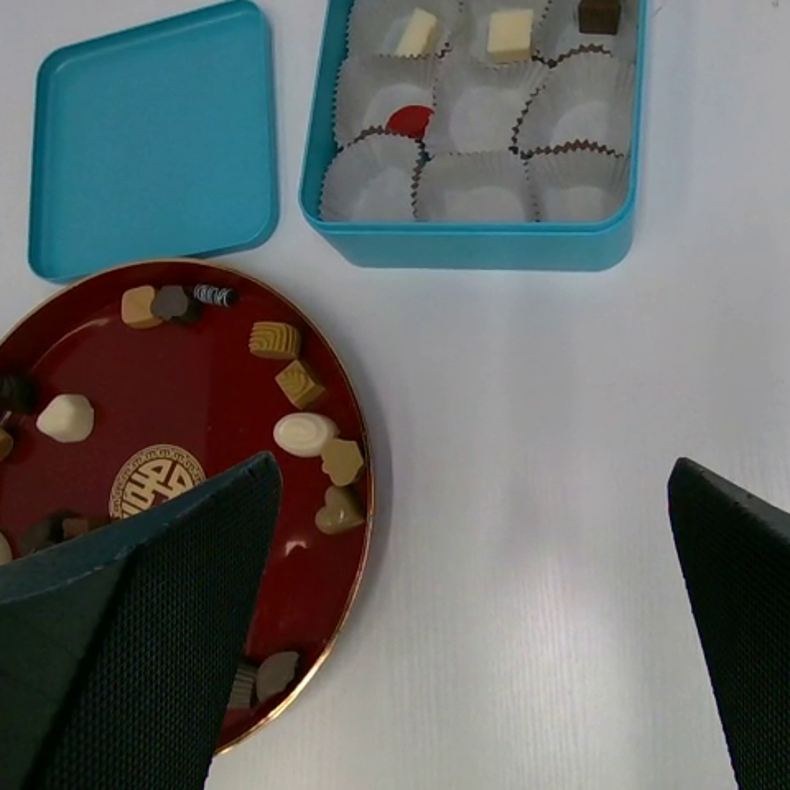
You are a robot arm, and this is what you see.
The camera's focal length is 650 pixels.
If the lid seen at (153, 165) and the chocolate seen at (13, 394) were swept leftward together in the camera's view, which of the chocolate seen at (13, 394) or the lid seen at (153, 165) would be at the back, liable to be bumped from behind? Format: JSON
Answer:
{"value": "the lid"}
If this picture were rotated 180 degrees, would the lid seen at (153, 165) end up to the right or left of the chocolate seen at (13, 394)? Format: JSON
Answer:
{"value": "left"}
